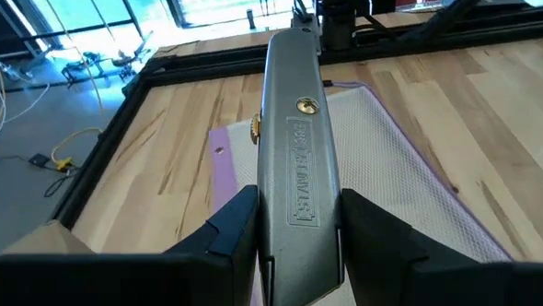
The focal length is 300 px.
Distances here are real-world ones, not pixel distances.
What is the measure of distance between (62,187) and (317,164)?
2.226m

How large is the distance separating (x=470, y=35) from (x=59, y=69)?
12.551 ft

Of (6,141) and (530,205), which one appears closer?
(530,205)

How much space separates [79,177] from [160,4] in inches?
121.76

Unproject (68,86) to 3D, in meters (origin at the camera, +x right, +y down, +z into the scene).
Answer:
(-2.018, -0.664, 2.920)

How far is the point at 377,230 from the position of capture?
2.87 inches

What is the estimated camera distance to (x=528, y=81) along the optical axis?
41.7 cm

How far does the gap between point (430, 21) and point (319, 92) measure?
1.551 feet

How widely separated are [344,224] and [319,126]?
4.0 centimetres

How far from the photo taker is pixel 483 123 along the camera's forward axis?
0.374m

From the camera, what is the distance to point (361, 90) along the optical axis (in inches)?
17.48

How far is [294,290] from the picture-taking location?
8.4cm

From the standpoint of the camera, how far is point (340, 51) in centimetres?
52.2

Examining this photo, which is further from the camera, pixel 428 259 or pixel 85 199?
pixel 85 199

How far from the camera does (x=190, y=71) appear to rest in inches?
22.31

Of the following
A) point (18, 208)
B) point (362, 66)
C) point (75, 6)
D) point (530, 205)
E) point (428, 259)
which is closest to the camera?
point (428, 259)

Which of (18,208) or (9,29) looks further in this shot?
(9,29)

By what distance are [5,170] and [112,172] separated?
2366 millimetres

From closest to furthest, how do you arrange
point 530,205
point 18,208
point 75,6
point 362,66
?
point 530,205 < point 362,66 < point 18,208 < point 75,6

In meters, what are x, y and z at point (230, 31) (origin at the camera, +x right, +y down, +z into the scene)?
(-0.412, -1.217, 2.979)

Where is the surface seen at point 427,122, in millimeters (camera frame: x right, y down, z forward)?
(206, -41, 392)

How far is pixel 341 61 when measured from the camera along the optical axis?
526 mm

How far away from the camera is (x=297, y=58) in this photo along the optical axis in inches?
5.59
